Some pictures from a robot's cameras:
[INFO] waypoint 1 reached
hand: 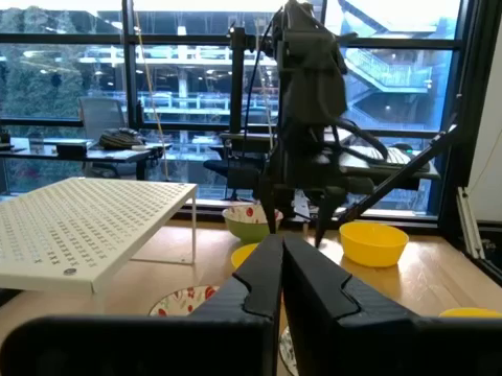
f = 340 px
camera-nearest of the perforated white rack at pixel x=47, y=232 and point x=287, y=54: perforated white rack at pixel x=47, y=232
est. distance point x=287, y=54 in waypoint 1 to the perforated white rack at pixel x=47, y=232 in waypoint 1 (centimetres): 32.7
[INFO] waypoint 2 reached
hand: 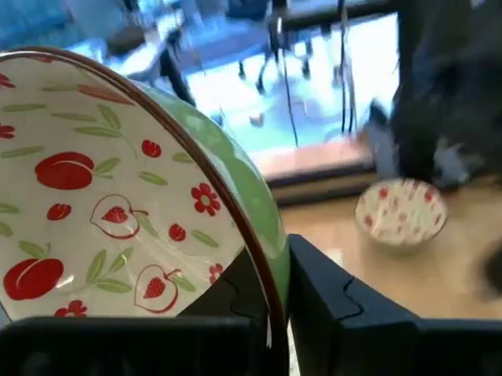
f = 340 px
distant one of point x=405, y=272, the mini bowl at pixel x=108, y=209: point x=405, y=272
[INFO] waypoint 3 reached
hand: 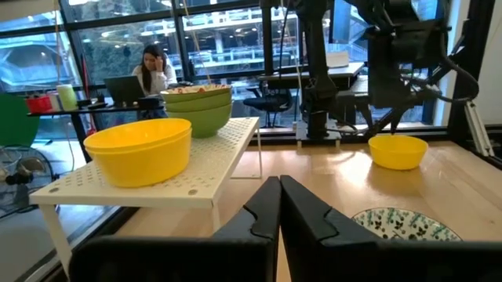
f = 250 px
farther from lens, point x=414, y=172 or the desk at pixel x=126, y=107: desk at pixel x=126, y=107
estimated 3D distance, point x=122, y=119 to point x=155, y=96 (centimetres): 119.2
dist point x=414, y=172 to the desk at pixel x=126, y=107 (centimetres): 207.0
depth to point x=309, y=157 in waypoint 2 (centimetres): 67.7
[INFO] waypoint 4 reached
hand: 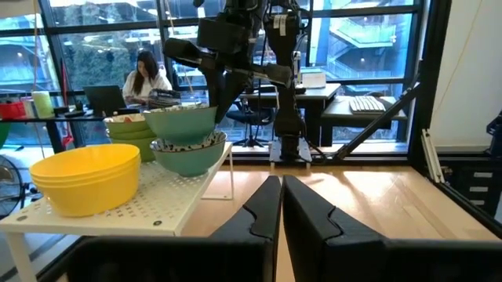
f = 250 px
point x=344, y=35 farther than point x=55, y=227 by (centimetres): 264.5
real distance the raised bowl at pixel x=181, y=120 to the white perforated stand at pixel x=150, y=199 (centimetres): 11.1
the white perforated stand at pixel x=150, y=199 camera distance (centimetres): 33.1
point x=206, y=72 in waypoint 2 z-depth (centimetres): 295.8
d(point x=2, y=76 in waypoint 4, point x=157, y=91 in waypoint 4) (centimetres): 249.6
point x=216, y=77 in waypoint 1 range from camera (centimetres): 315.5
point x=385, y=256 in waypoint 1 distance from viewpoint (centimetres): 57.3
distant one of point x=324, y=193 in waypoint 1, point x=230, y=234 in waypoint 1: point x=230, y=234 in waypoint 1
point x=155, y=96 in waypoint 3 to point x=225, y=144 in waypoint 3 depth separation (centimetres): 179.8
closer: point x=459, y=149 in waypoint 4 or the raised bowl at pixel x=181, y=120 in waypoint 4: raised bowl at pixel x=181, y=120 in waypoint 4
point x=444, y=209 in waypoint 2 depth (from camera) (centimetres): 45.7
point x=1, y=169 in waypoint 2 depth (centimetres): 13.2
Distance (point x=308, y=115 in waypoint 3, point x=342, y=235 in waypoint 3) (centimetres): 70.5
